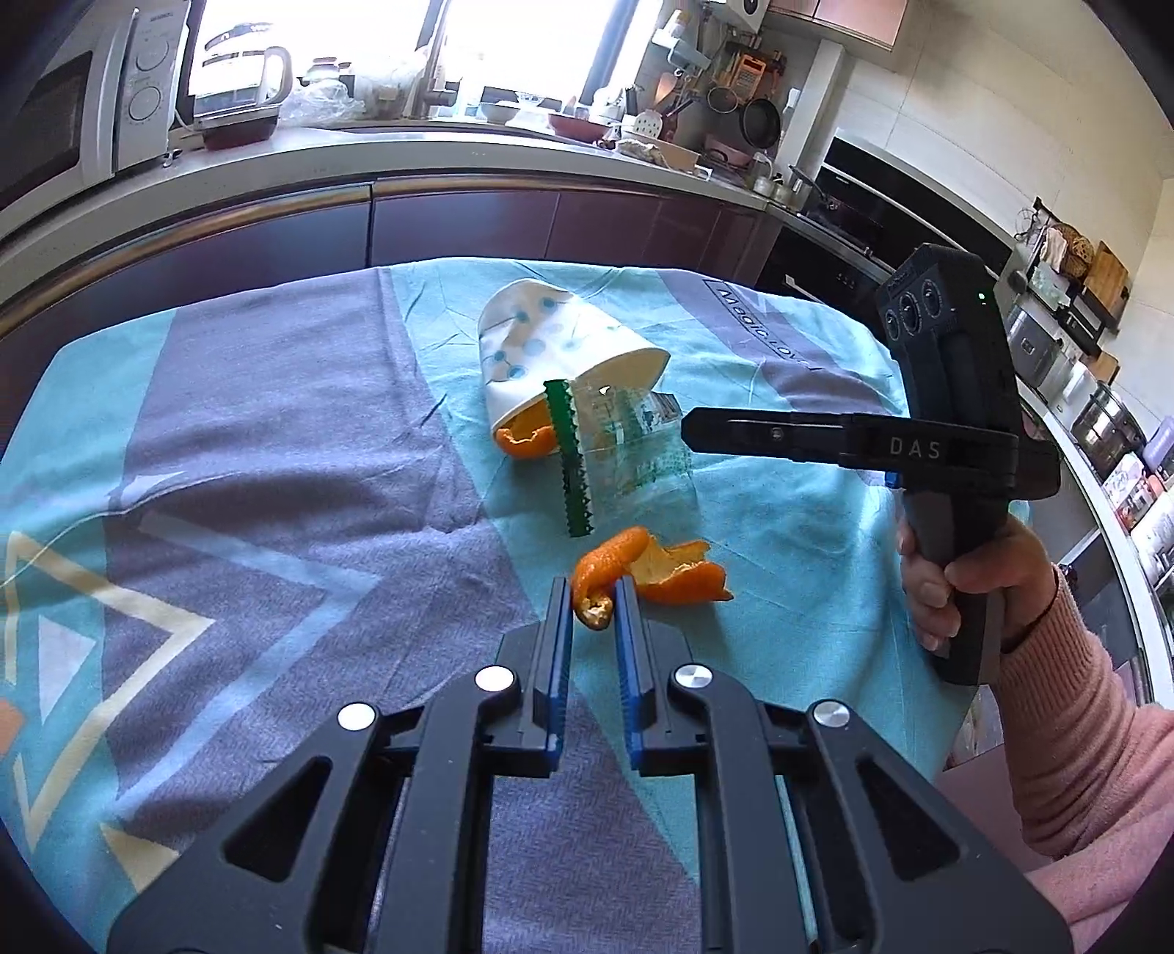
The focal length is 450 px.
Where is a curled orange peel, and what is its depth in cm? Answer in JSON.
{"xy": [679, 574], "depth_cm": 14.3}
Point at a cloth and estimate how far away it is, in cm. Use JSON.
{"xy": [263, 514], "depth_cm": 14.0}
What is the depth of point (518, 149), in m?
0.52
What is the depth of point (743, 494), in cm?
23.3
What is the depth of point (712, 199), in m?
1.03
